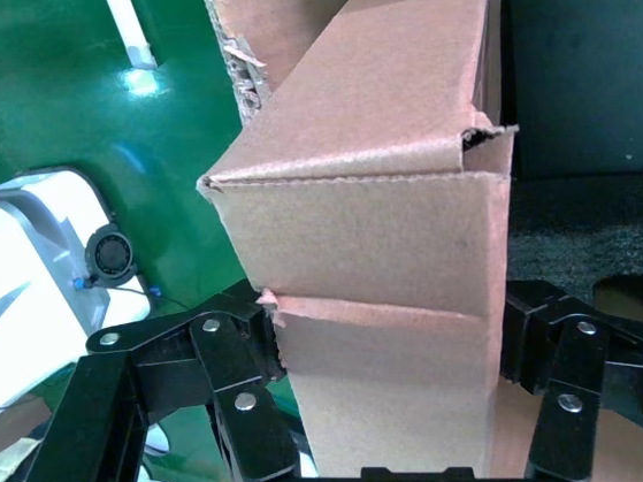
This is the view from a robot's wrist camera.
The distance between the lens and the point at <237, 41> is 21.2 centimetres.
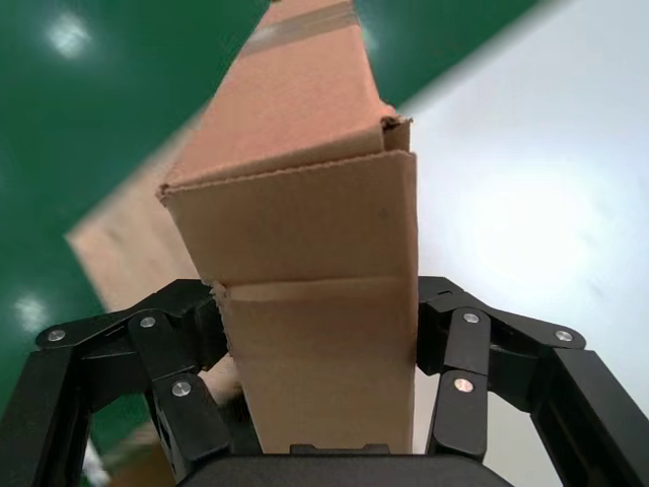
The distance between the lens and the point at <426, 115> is 47.2 centimetres.
